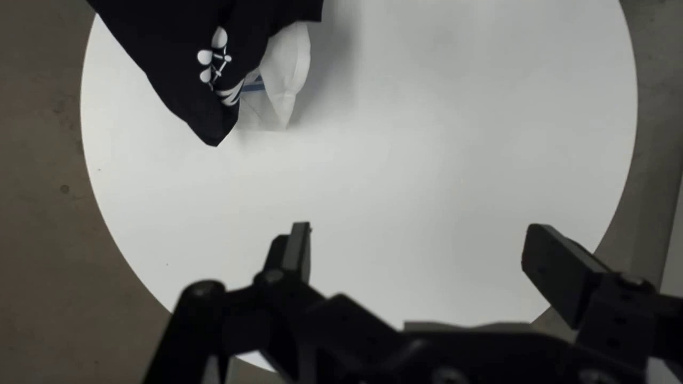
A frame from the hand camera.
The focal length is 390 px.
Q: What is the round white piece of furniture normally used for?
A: It is a table, used for putting things on.
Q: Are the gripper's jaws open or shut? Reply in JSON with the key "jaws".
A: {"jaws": "open"}
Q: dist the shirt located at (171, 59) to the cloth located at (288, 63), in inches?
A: I get 4.6in.
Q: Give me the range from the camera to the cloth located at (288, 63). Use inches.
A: The cloth located at (288, 63) sits about 16.3in away.
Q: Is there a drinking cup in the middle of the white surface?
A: No, there isn't.
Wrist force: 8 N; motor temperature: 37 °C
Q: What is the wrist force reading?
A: 8 N
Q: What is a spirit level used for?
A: It is used to check whether a surface is exactly horizontal or vertical.
